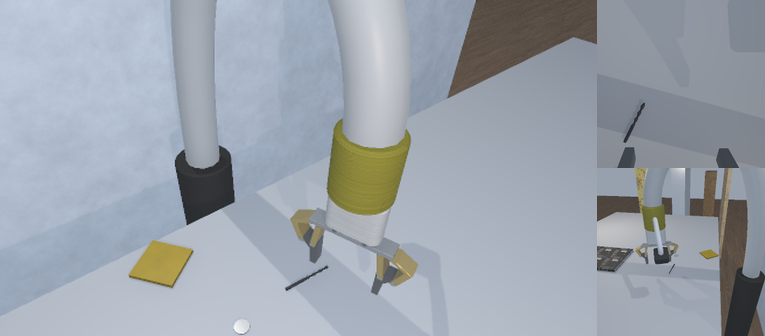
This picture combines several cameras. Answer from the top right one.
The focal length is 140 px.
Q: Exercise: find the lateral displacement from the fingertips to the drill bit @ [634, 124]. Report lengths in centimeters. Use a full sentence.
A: The left/right gap between the gripper fingers and the drill bit @ [634, 124] measures 4.4 cm to the left.
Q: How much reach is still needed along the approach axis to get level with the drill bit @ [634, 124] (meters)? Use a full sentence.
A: The along-axis distance from the fingertips to the drill bit @ [634, 124] works out to 0.038 m.
